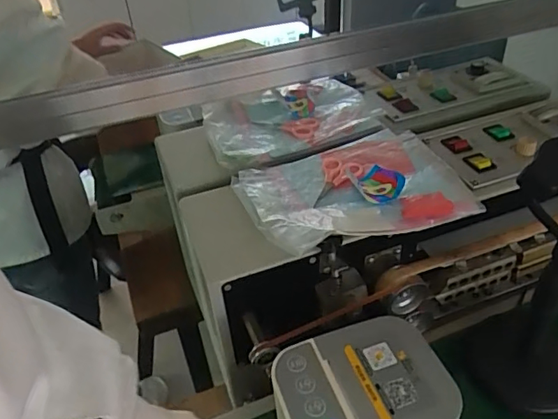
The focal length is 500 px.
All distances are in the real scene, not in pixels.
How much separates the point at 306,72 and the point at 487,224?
10.18 inches

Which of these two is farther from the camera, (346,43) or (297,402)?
(346,43)

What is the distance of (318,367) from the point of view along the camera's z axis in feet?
1.41

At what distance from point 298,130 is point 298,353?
0.30m

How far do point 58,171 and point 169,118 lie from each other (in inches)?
9.30

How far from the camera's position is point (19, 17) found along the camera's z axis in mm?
570

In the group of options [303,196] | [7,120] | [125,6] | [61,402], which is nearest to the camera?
[61,402]

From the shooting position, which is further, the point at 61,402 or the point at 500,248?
the point at 500,248

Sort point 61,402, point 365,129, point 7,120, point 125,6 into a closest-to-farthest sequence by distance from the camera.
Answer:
1. point 61,402
2. point 7,120
3. point 365,129
4. point 125,6

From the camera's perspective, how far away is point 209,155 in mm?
617

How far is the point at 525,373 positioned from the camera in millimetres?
508

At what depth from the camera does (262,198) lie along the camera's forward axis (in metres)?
0.53

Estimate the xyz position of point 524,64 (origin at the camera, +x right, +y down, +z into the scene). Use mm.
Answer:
(468, -276, 945)

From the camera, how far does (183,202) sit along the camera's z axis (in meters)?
0.56

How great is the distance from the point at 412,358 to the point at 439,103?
15.00 inches

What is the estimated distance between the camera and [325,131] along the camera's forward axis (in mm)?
626

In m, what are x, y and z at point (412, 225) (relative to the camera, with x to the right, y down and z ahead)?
(0.129, 0.015, 0.486)

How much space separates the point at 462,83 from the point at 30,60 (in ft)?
1.84

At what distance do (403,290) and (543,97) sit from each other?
1.147 ft

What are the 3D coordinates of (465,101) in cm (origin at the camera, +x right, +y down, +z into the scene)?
(25.2, -14.5, 67.0)

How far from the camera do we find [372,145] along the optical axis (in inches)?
23.22

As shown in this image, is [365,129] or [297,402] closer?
[297,402]

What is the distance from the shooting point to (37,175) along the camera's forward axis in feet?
2.67
